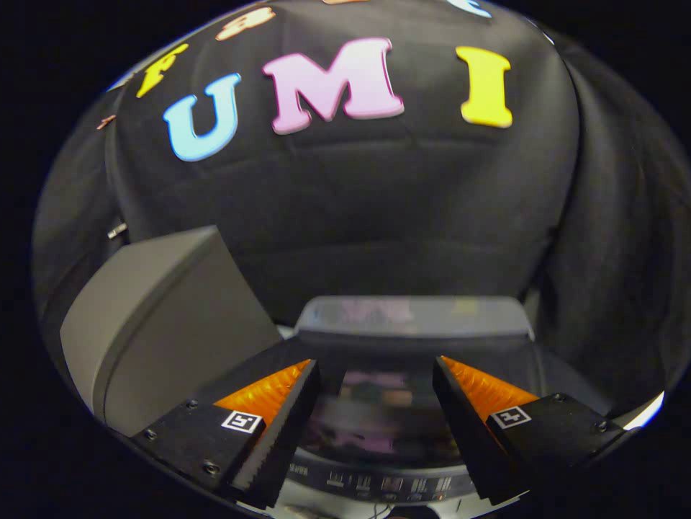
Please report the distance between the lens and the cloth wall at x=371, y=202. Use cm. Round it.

66 centimetres

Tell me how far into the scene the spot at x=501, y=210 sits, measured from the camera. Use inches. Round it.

24 inches

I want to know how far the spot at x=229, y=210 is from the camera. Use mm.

717 millimetres

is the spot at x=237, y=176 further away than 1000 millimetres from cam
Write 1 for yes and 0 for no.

0

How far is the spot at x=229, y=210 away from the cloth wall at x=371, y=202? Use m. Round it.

0.47 metres

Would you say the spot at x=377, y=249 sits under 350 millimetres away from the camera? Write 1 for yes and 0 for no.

0

